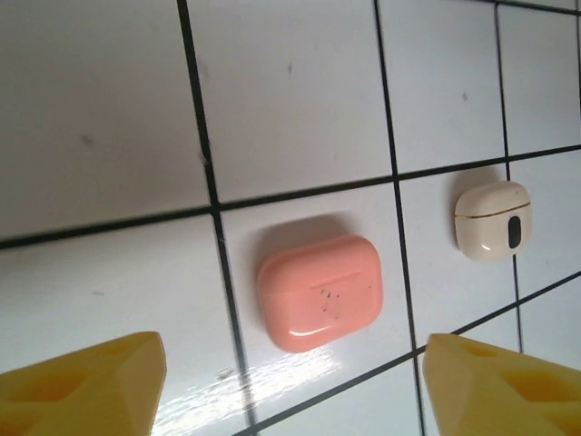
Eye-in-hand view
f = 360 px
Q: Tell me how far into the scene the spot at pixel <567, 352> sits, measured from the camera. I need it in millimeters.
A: about 280 mm
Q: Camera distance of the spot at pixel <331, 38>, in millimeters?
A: about 172 mm
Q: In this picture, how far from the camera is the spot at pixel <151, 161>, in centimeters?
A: about 13.7 cm
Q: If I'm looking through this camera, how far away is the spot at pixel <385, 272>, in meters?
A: about 0.192 m
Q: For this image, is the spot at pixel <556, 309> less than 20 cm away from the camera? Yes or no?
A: no
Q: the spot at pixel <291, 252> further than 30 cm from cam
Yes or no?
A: no
